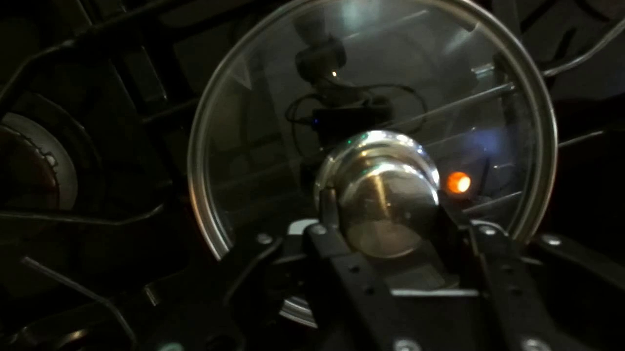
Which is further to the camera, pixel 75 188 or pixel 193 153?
pixel 75 188

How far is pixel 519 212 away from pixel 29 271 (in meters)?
0.332

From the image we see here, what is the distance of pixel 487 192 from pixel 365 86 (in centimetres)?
9.4

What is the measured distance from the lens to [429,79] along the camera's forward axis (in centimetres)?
18.7

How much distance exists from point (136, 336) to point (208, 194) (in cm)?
12.7

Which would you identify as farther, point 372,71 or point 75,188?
point 75,188

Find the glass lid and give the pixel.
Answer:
(263,126)

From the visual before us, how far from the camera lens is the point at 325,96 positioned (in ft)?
0.621

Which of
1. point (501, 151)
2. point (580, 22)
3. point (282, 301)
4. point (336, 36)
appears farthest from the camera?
point (580, 22)

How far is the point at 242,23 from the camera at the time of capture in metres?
0.222

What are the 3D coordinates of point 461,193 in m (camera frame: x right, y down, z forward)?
(0.085, 0.010, 0.208)

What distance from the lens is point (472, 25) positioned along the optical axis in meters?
0.172

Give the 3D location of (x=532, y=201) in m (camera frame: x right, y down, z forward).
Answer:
(0.118, 0.013, 0.194)

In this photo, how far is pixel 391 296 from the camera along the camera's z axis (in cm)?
8.7

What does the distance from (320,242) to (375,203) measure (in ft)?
0.133

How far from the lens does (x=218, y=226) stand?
0.198m

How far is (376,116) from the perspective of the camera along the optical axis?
0.197m

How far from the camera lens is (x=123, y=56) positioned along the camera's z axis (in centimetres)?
21.1
